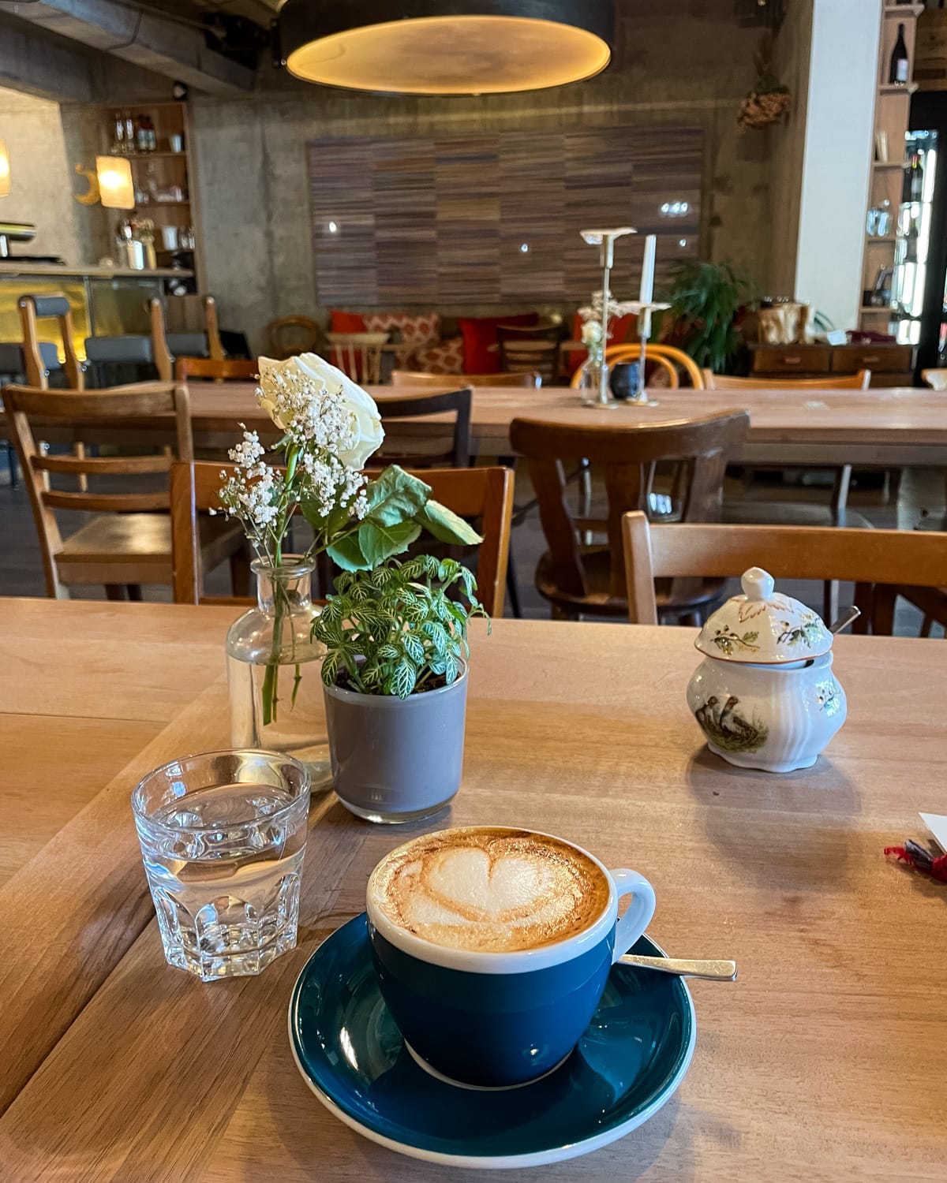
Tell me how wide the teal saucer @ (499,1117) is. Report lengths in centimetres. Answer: 14.9 centimetres
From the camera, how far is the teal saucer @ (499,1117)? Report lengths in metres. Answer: 0.522 metres
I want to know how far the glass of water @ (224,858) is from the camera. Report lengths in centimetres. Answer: 62.0 centimetres
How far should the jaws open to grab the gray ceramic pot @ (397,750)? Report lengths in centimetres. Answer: 7.1 centimetres
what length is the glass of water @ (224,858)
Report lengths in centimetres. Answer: 10.0 centimetres
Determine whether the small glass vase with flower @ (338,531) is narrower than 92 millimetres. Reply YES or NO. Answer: NO
